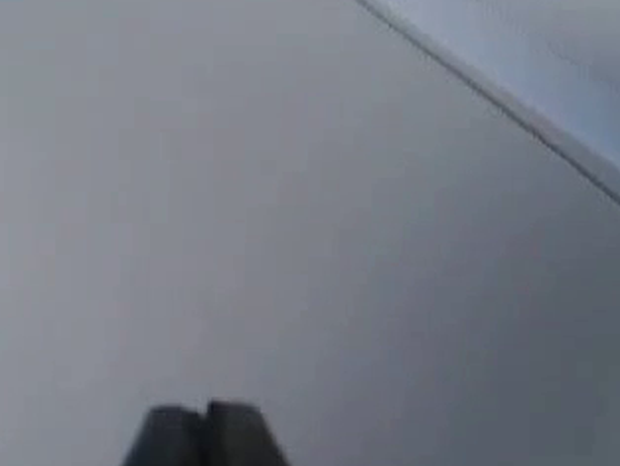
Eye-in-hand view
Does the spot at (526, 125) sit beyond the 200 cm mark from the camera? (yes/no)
No.

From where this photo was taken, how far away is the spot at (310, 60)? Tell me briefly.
Approximately 101.3 cm.

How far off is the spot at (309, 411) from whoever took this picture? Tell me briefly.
94.7 cm, roughly.

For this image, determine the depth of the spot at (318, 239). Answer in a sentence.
Its depth is about 97.8 cm.

